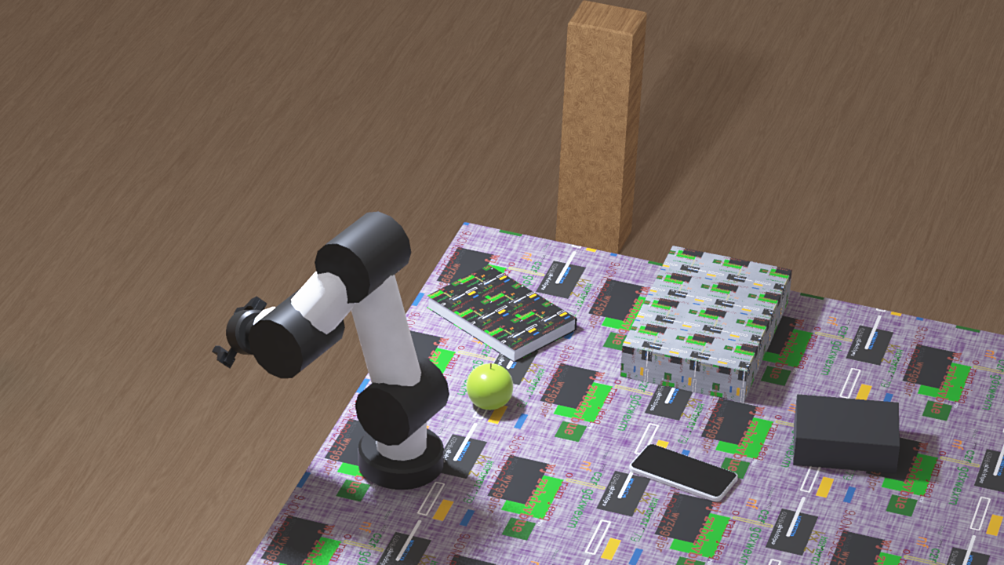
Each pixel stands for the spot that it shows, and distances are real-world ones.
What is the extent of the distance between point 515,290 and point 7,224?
163.8 centimetres

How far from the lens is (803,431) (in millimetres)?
4639

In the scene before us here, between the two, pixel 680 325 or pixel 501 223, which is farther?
pixel 501 223

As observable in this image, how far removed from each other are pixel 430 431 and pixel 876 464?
0.629 meters

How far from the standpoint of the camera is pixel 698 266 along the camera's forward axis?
496.7 cm

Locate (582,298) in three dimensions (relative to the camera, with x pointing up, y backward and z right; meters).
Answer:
(-0.024, -4.984, 0.121)

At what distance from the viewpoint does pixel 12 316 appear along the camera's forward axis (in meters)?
6.018

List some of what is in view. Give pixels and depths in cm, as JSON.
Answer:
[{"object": "phone", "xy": [683, 472], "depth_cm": 461.5}]

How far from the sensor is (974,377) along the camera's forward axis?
4850mm

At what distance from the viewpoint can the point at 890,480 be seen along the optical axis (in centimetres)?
463.2

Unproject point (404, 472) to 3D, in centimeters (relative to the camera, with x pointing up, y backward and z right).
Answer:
(-26.1, -455.1, -13.5)

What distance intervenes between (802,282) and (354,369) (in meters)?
0.895

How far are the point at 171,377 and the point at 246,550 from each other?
514mm

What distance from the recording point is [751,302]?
4.891 m

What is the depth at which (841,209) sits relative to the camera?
643.3 centimetres

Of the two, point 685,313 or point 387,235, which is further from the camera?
point 685,313

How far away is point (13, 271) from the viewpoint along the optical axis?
6142 mm
